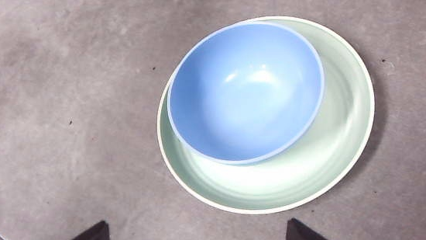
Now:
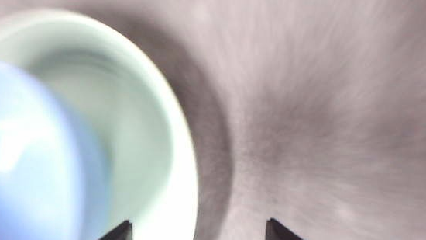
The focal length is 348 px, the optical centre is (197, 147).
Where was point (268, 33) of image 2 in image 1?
[297, 5]
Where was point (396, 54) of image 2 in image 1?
[350, 21]
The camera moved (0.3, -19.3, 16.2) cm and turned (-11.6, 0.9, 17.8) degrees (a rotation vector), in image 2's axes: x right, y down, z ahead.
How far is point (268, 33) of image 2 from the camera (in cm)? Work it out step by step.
Same point in image 1: (297, 5)
Lens distortion: small
Corrected for the turn = (297, 5) rotated by (11.6, -0.9, -17.8) degrees = (237, -111)
Disparity in y = -111 − 33 = -144 px
Pixels from centre = -111 − 147 = -258 px
Depth = (focal length × move down − pixels from centre × move ahead) / disparity = (348 × (-19.3) − (-258) × 16.2) / (-144) = (-6716.4 − (-4179.6)) / (-144) = -2536.8 / (-144) = 17.6 cm
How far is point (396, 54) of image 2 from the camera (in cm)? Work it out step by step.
Same point in image 1: (350, 21)
Lens distortion: small
Corrected for the turn = (350, 21) rotated by (11.6, -0.9, -17.8) degrees = (299, -111)
Disparity in y = -111 − 54 = -165 px
Pixels from centre = -111 − 147 = -258 px
Depth = (focal length × move down − pixels from centre × move ahead) / disparity = (348 × (-19.3) − (-258) × 16.2) / (-165) = (-6716.4 − (-4179.6)) / (-165) = -2536.8 / (-165) = 15.4 cm
